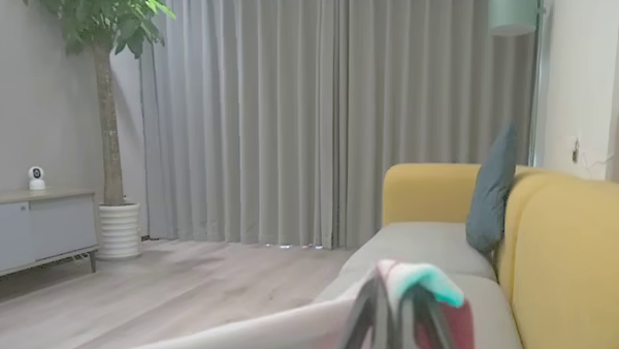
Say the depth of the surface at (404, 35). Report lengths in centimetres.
That's 373.5 centimetres.
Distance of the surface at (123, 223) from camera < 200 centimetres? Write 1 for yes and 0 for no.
0
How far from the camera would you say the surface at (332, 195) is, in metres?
That's 3.900 metres.
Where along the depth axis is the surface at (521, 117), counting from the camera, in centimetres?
About 351.0 centimetres from the camera.
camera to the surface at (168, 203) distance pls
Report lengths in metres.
About 4.305 metres.
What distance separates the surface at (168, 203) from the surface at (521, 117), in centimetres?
It comes to 280.4 centimetres.
